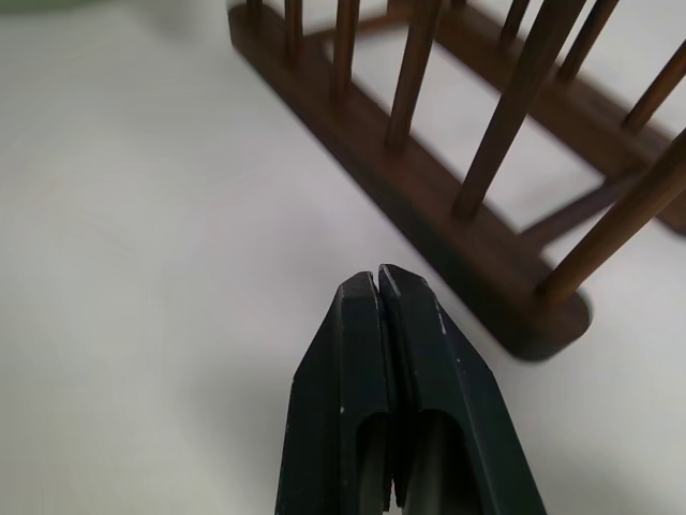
(1) Is pixel (331, 311) nearer to the point the photo was taken from than pixel (341, 65)? True or false?
Solution: True
(2) Can you tell how far pixel (563, 180) is from the camera? I need it in millimetres. Tell me briefly.
Solution: Close to 190 mm.
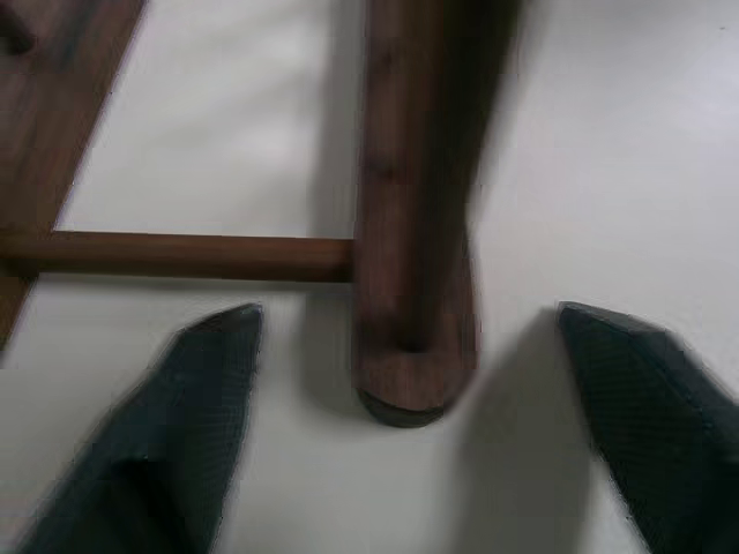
(3) Is pixel (632, 356) nearer to the point the photo was taken from than pixel (409, 462)? True or false?
Solution: True
(4) Can you tell how far pixel (529, 379) is from the camera? I need it in millimetres. Tell me briefly.
Solution: Close to 104 mm.
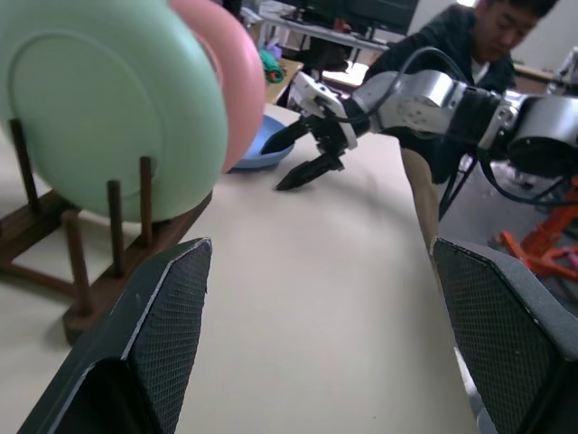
(5) Is pixel (539, 419) nearer to the point the photo was taken from than pixel (51, 32)? True or false?
Solution: True
(6) Can you tell how far pixel (89, 183) is from the camera? I need it in millimetres. Tell me briefly.
Solution: Close to 263 mm.
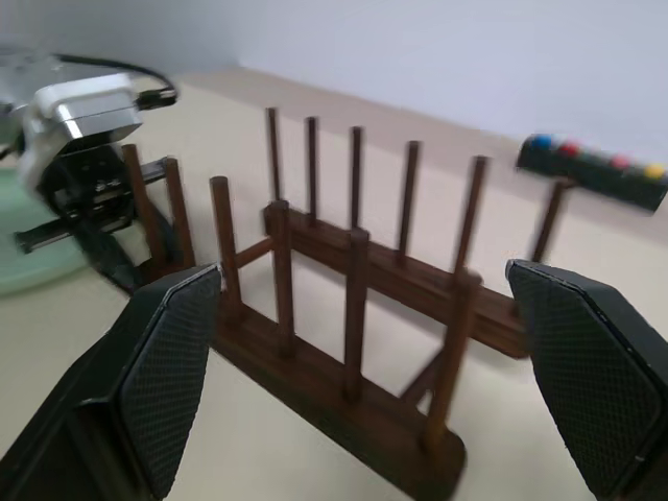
(7) Is pixel (358, 409) nearer to the point the photo was taken from than pixel (138, 353)? True or false?
Solution: False
(8) Can you tell how far pixel (248, 395) is from the camera? I need it in millimetres. Tell me briefly.
Solution: Close to 235 mm.
